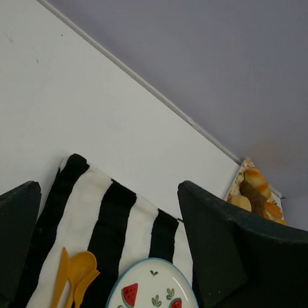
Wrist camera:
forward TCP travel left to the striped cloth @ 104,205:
11 cm
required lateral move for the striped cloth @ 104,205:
left
